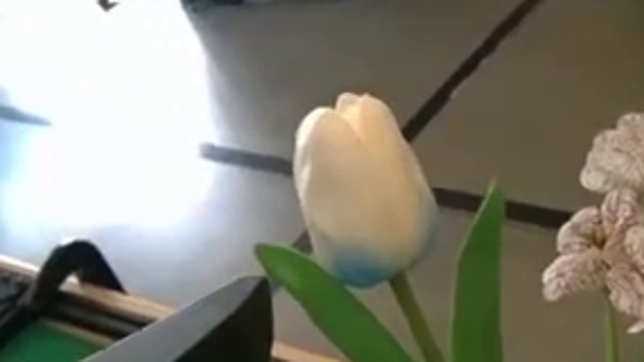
**Which of the surface at (191, 247) and the white tulip bud at (364, 186) is the camera farther from?**
the surface at (191, 247)

**Checking: how far is the surface at (220, 91) from my camera right now (m)?**
2.89 m

**I'd like the distance from the camera to the surface at (579, 98). [m]**
2.20 m

**how much further is the surface at (66, 3) than the surface at (423, 238) from the cam
[m]**
3.93 m

**Which object, the surface at (357, 159) or the surface at (1, 12), has more distance to the camera?**
the surface at (1, 12)

**How far is it from the surface at (1, 12) over to the white tulip bud at (364, 186) (m)?**
4.50 m

